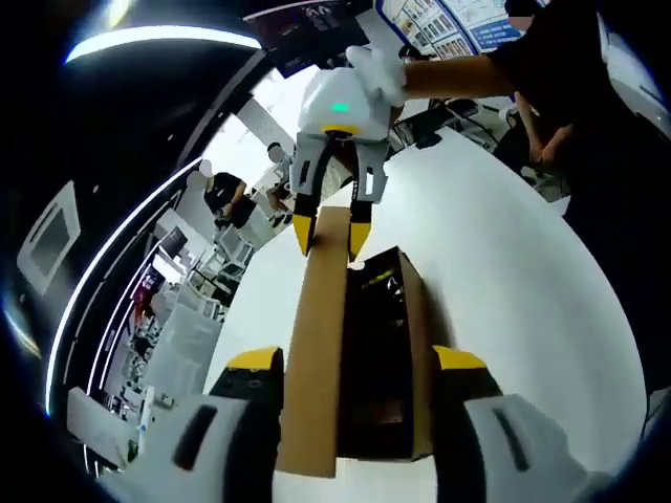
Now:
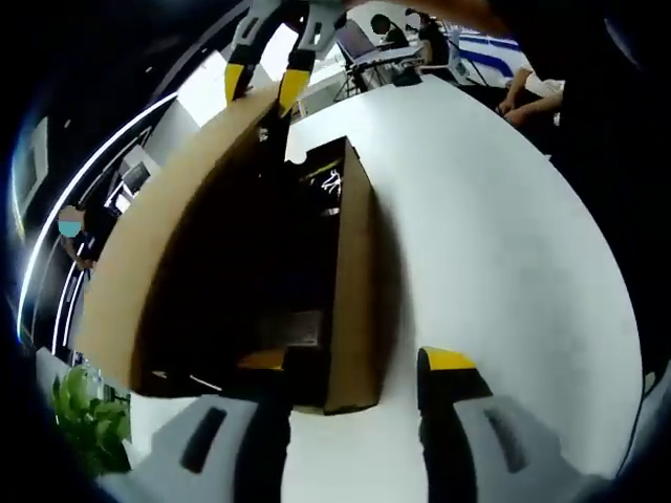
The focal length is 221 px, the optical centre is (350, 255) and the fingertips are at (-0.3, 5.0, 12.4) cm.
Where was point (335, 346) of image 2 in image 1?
[415, 419]
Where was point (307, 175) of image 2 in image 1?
[368, 282]
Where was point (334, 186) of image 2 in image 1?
[396, 294]
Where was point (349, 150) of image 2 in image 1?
[403, 260]
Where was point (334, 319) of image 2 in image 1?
[414, 403]
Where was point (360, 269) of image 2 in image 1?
[424, 362]
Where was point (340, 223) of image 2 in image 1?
[409, 334]
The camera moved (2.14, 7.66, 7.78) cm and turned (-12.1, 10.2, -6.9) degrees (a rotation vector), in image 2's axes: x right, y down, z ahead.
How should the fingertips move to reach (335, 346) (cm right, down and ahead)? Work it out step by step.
In image 1: (415, 419)
Lens distortion: too large to triangulate
Estimated depth ≈ 12.4 cm
Right of the camera ≈ -0.9 cm
Down from the camera ≈ 5.4 cm
Offset = (right, down, depth) - fingertips = (-0.9, 5.4, 12.4) - (-0.3, 5.0, 12.4) = (-0.6, 0.4, 0.0) cm
Between the fingers? yes
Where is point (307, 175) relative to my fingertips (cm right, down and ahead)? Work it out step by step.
In image 1: (368, 282)
Lens distortion: too large to triangulate
Estimated depth ≈ 28.9 cm
Right of the camera ≈ -6.0 cm
Down from the camera ≈ -11.2 cm
Offset = (right, down, depth) - fingertips = (-6.0, -11.2, 28.9) - (-0.3, 5.0, 12.4) = (-5.7, -16.2, 16.5) cm
Between the fingers? no
